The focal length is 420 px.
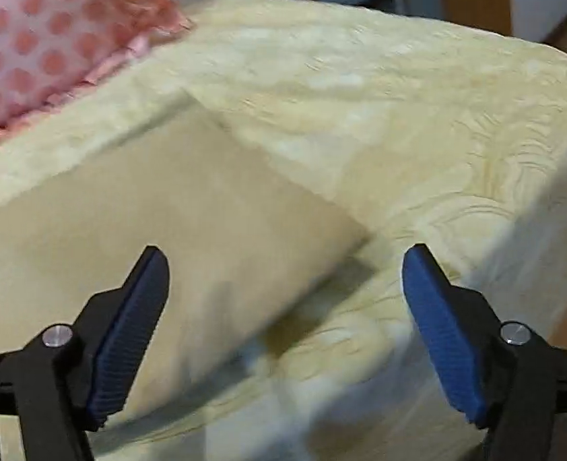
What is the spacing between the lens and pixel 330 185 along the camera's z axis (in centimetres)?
16.8

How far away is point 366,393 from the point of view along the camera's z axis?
12.0 cm

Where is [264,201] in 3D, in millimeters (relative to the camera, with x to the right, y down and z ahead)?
(-8, -12, 169)

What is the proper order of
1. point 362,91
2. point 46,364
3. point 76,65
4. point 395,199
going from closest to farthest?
1. point 46,364
2. point 395,199
3. point 362,91
4. point 76,65

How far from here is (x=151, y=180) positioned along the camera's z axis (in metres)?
0.200

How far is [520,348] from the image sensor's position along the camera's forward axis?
7.1cm

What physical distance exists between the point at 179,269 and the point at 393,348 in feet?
0.270

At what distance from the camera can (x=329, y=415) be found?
0.379ft

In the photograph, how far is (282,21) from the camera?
1.092 ft

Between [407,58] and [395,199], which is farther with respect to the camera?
[407,58]

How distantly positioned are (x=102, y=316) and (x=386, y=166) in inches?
4.91

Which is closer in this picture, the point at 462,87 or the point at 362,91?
the point at 462,87

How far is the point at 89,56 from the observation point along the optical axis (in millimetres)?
387

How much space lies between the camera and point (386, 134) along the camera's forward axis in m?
0.179

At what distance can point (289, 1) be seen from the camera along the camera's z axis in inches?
14.44

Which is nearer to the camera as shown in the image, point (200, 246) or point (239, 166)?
point (200, 246)

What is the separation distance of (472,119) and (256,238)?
0.359ft

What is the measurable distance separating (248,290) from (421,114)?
0.381 ft

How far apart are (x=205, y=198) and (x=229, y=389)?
88 mm

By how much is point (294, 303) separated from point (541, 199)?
0.103 meters

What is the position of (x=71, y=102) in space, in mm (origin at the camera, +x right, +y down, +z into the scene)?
(-215, -121, 363)

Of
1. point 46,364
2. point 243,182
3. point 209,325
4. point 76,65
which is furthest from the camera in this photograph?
point 76,65

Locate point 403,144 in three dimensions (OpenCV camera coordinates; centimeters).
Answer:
(5.2, -3.6, 17.2)
